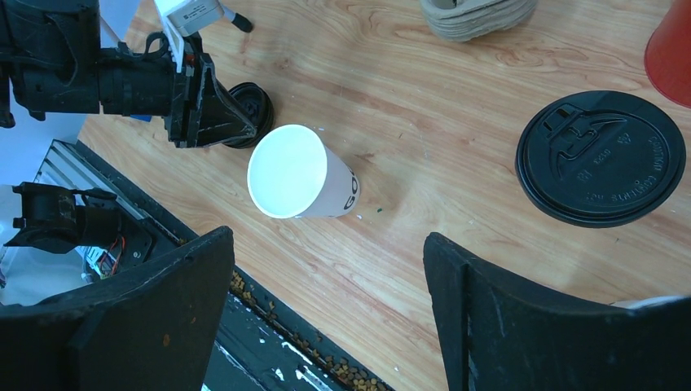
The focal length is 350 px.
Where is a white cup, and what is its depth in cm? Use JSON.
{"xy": [303, 183], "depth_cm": 32.0}
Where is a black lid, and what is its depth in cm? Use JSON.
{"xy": [600, 155], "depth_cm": 21.4}
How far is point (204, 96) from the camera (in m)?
0.35
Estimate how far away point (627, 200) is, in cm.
20.5
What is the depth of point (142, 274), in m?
0.10
